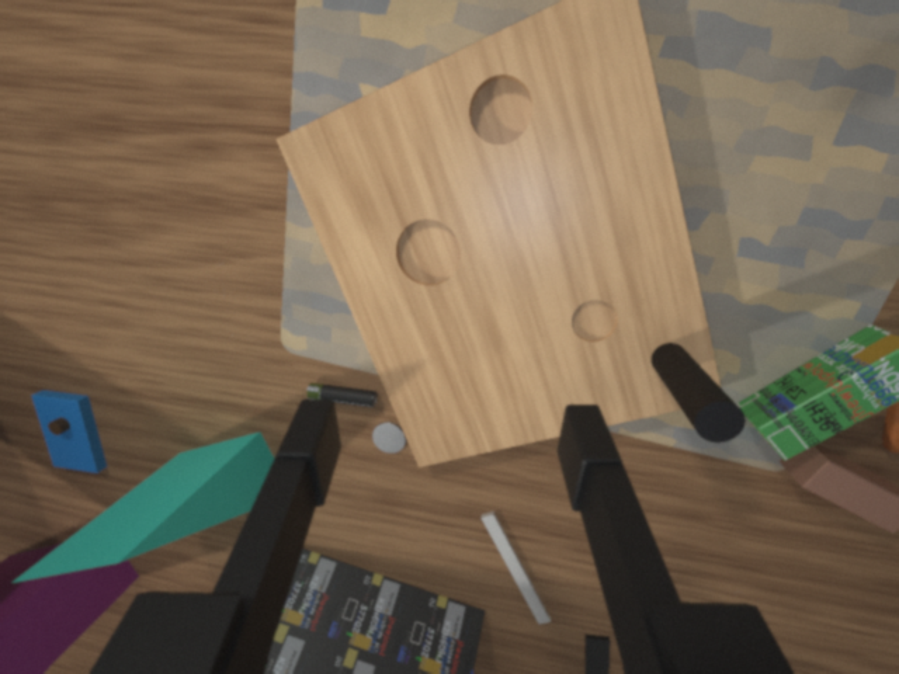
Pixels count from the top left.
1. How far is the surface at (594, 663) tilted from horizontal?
around 0°
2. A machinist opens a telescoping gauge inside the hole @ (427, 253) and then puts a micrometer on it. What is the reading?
around 3.5 centimetres
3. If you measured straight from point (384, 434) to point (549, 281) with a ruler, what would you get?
around 14.7 centimetres
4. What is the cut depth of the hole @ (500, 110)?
around 0.8 centimetres
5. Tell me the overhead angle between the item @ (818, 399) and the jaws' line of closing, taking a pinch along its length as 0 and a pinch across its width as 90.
around 44°
